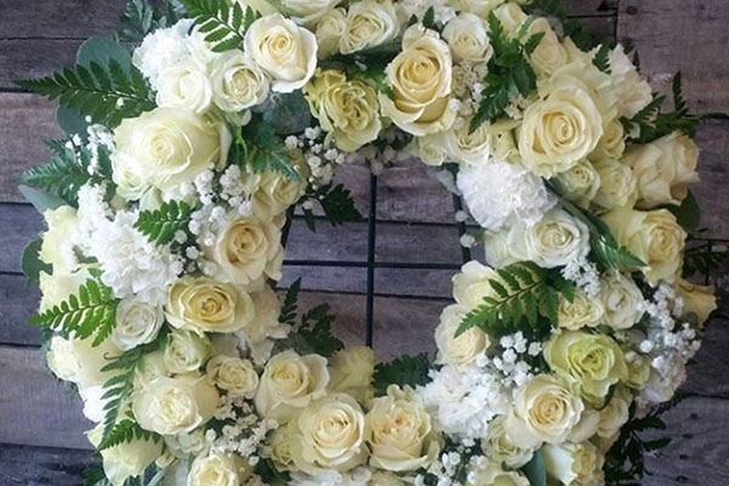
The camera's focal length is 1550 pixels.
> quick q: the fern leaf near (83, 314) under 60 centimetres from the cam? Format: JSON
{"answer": false}
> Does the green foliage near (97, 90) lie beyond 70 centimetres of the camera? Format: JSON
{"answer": true}
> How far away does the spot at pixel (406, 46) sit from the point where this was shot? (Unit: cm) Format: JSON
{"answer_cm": 104.4}
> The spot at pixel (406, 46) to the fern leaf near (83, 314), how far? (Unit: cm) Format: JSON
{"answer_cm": 28.4}
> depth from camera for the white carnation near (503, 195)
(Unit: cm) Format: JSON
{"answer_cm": 105.1}
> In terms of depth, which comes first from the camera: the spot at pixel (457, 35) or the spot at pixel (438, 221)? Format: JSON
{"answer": "spot at pixel (457, 35)"}
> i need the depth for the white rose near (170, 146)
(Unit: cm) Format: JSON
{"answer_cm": 102.7}
